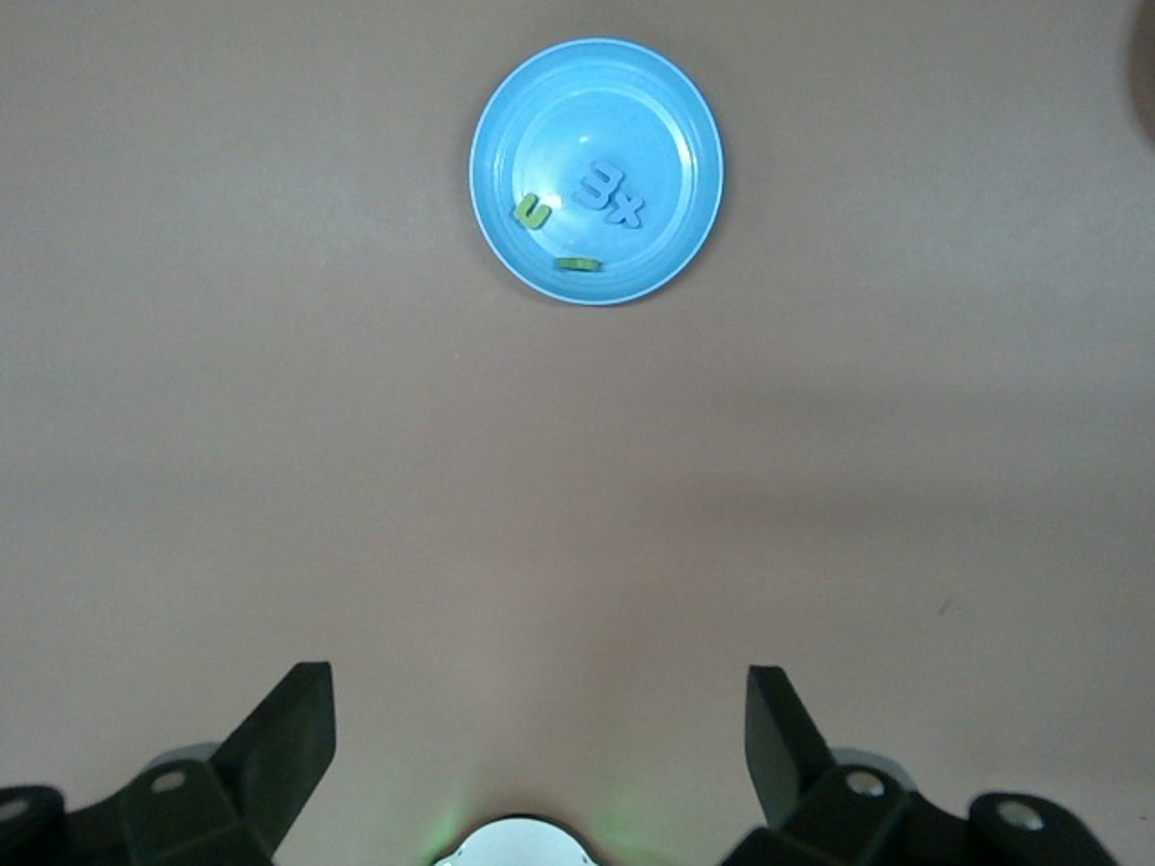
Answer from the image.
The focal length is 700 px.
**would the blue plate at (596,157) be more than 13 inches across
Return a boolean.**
False

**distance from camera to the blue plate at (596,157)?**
0.562 meters

